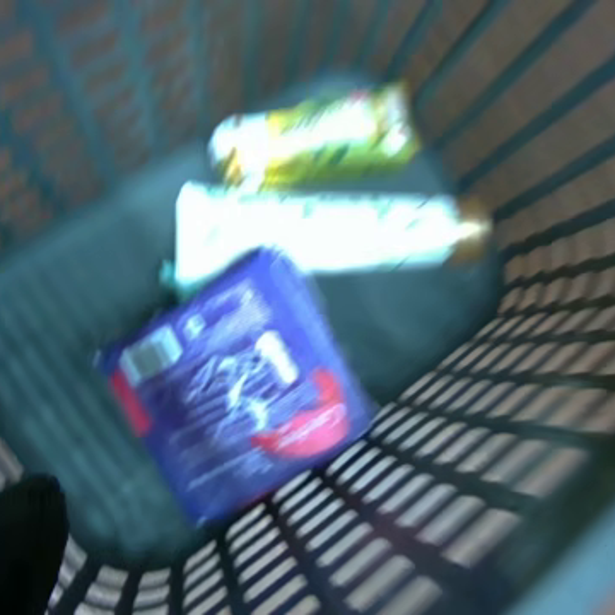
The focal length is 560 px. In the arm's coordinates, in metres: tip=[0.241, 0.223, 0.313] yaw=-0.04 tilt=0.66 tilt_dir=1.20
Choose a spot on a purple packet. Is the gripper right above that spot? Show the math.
Purple packet: pixel (248, 404)
Spot straight below the gripper: (233, 432)
Error right in the image ≈ 0.007 m
Error up in the image ≈ 0.015 m
Image right, in the arm's axes = (cos(yaw), sin(yaw)) = (cos(-0.04), sin(-0.04)) = (0.999, -0.040)
Image up, in the arm's axes = (-sin(yaw), cos(yaw)) = (0.040, 0.999)
Move = error right × image right + error up × image up = 0.007 × (0.999, -0.040) + 0.015 × (0.040, 0.999) = (0.008, 0.015) m
Target = tip + move = (0.241, 0.223) + (0.008, 0.015) = (0.249, 0.238) m
Length of the move = √(0.008² + 0.015²) = 0.017 m
Lined up (within 0.02 m)? 0.017 < 0.02, so yes
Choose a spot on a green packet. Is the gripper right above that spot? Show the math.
Green packet: pixel (342, 137)
Spot straight below the gripper: (233, 432)
Error right in the image ≈ 0.068 m
Error up in the image ≈ 0.197 m
Image right, in the arm's axes = (cos(yaw), sin(yaw)) = (cos(-0.04), sin(-0.04)) = (0.999, -0.040)
Image up, in the arm's axes = (-sin(yaw), cos(yaw)) = (0.040, 0.999)
Move = error right × image right + error up × image up = 0.068 × (0.999, -0.040) + 0.197 × (0.040, 0.999) = (0.076, 0.194) m
Target = tip + move = (0.241, 0.223) + (0.076, 0.194) = (0.317, 0.417) m
Length of the move = √(0.076² + 0.194²) = 0.208 m
Lined up (within 0.02 m)? 0.208 ≥ 0.02, so no
